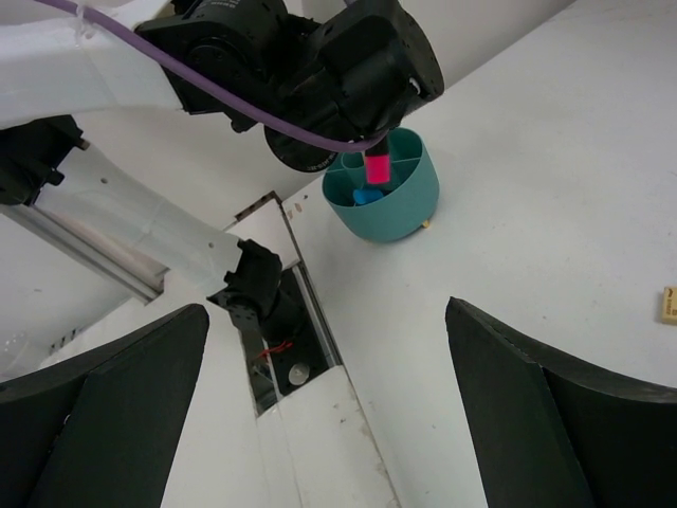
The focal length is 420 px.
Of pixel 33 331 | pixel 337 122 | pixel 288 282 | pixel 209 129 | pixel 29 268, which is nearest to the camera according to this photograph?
pixel 337 122

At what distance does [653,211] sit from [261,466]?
0.511 meters

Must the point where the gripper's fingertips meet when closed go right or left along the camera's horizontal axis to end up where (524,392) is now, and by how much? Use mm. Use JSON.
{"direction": "right", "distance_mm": 43}

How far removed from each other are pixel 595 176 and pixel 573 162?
0.036 metres

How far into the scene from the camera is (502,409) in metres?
0.097

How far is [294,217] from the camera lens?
73.5 cm

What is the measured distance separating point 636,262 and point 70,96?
0.512 m

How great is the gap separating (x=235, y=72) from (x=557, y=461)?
0.248m

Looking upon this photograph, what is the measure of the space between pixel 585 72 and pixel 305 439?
633mm

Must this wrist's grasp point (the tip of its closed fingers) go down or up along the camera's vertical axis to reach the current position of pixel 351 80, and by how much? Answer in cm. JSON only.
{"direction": "up", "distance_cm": 12.5}

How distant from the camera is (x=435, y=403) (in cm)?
42.5

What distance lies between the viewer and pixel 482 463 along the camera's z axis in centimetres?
11.4

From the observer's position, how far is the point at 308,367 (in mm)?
526

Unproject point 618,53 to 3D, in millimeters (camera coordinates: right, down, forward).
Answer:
(399, -292, 593)

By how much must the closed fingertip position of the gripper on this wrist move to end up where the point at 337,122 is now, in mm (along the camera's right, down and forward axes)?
(3, -106, 120)

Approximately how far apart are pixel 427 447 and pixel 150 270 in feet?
2.049

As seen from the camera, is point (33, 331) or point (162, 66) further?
point (33, 331)

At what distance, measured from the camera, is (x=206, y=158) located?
0.732 metres

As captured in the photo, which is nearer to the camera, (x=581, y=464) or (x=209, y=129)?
(x=581, y=464)

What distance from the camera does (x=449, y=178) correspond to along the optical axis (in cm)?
60.7

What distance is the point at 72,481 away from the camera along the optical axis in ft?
0.249

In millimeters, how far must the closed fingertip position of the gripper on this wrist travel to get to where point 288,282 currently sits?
496

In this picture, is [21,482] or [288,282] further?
[288,282]

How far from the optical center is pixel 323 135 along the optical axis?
27.7cm

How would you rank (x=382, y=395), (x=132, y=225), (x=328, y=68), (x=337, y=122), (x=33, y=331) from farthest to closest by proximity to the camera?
1. (x=33, y=331)
2. (x=382, y=395)
3. (x=132, y=225)
4. (x=337, y=122)
5. (x=328, y=68)

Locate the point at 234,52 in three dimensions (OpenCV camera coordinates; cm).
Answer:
(-6.1, -11.6, 23.6)

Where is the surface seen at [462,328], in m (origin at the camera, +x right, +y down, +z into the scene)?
(0.038, 0.022, 0.130)
